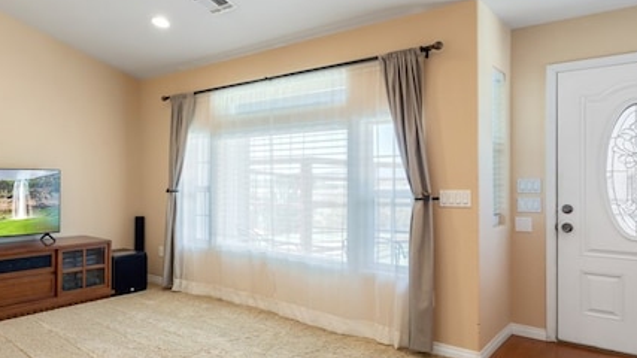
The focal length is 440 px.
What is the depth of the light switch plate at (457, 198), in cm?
316.8
